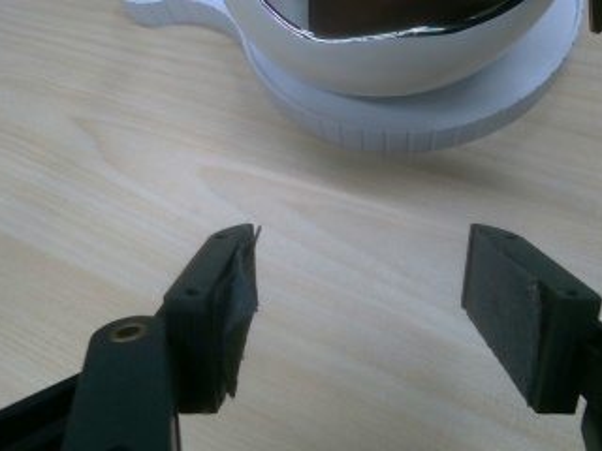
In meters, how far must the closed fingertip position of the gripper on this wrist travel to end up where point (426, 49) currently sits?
0.069

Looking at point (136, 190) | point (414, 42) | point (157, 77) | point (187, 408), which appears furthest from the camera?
point (157, 77)

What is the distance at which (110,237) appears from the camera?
19.7 cm

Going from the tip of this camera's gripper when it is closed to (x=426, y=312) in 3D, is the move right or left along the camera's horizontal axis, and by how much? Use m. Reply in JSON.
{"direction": "right", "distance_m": 0.034}

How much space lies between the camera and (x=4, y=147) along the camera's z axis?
23.0cm

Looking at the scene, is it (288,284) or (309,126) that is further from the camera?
(309,126)

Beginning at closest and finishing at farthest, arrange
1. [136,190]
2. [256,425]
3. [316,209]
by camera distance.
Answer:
[256,425], [316,209], [136,190]

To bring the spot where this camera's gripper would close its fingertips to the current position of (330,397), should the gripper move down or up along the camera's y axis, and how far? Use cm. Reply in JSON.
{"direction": "down", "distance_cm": 5.8}

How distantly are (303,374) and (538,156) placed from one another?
0.137 metres

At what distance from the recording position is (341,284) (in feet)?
0.554

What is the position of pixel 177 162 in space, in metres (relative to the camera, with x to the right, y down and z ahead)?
(-0.061, -0.031, 0.206)

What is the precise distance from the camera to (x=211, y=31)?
0.237 meters

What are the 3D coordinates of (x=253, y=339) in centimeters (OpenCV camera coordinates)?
(-1.9, 4.6, 16.7)

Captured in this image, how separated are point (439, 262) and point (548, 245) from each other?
0.145 ft

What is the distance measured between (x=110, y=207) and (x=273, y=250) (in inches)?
3.39

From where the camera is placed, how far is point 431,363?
0.151 meters

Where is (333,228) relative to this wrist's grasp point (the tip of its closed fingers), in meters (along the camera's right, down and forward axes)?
(0.000, -0.005, 0.067)

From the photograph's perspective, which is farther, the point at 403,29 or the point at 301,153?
the point at 301,153

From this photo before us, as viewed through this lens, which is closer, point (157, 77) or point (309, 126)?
point (309, 126)

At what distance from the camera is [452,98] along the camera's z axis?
7.01 inches

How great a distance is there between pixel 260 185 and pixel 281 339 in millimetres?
72

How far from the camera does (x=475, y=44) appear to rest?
12.6 cm

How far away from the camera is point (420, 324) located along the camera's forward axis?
6.19 inches

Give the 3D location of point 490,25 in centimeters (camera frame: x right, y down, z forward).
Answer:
(5.8, -6.2, 12.2)

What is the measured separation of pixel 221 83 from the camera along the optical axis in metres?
0.221

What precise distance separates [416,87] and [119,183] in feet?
0.486

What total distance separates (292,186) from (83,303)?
10.6 cm
